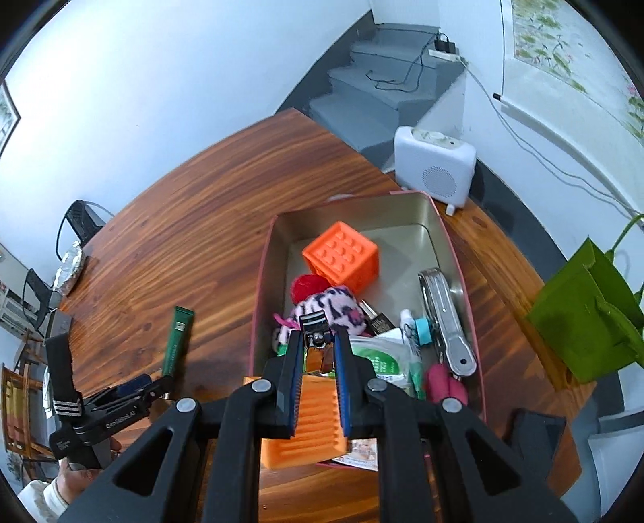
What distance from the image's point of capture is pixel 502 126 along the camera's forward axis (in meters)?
0.716

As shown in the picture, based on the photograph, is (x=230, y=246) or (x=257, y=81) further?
(x=257, y=81)

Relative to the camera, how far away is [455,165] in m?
0.515

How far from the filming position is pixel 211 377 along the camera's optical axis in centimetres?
25.4

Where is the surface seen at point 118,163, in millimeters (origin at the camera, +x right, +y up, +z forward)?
(-1554, 872, 1325)

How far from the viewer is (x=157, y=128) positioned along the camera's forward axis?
128.9 centimetres

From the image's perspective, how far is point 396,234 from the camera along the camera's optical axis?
0.286 meters

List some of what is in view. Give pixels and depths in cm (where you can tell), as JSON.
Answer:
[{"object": "pink tin", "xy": [443, 229], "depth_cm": 20.9}, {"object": "white speaker", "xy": [435, 169], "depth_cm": 57.2}, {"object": "orange cube", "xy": [342, 258], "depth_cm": 22.8}, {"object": "green bag", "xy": [584, 326]}, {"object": "pink patterned plush", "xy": [330, 310]}, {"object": "tube", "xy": [177, 338], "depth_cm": 27.6}]

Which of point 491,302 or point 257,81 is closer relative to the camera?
point 491,302

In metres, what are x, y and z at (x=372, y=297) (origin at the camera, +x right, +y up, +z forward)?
(0.059, -0.024, 0.256)

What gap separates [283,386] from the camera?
80mm

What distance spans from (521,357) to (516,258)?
1.719 feet

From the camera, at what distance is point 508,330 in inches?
7.69

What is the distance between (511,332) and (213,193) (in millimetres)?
536

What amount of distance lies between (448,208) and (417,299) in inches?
21.42

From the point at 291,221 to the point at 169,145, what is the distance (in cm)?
181.6

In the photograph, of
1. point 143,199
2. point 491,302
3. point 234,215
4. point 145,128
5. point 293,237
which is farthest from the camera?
point 145,128

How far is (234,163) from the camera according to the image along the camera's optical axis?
498 millimetres
